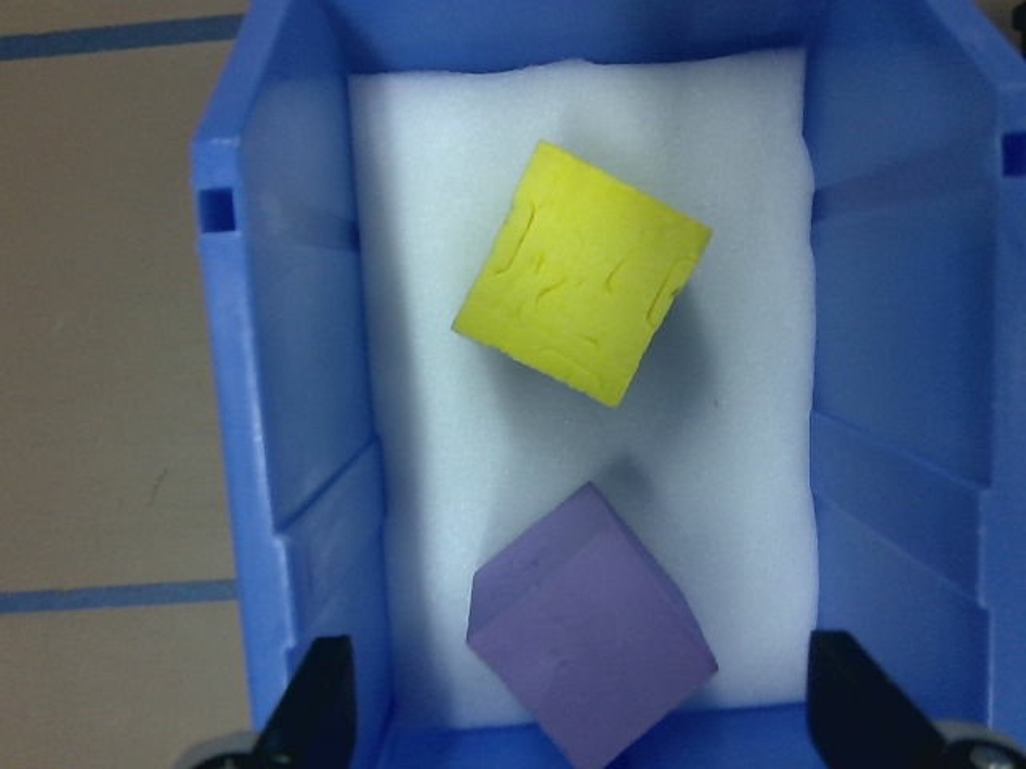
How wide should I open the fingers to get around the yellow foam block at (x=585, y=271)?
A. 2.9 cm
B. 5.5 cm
B. 5.5 cm
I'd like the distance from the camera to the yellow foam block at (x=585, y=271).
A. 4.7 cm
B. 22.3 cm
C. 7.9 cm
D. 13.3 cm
B. 22.3 cm
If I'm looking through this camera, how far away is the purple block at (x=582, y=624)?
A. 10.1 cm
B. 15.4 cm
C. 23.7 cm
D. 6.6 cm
C. 23.7 cm
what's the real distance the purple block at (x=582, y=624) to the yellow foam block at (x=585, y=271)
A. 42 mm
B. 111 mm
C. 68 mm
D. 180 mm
B. 111 mm
